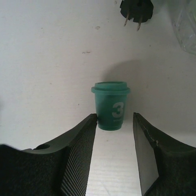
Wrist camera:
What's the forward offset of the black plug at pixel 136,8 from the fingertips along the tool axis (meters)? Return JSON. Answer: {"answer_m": 0.068}
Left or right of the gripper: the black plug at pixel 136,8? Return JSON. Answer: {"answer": "right"}
